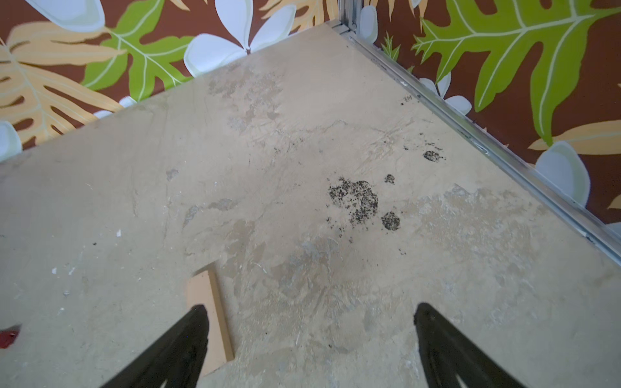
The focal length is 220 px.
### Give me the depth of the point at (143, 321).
Roughly 8.2 inches.

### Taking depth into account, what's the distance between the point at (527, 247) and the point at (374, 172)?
Roughly 6.1 inches.

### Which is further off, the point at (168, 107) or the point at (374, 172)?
The point at (168, 107).

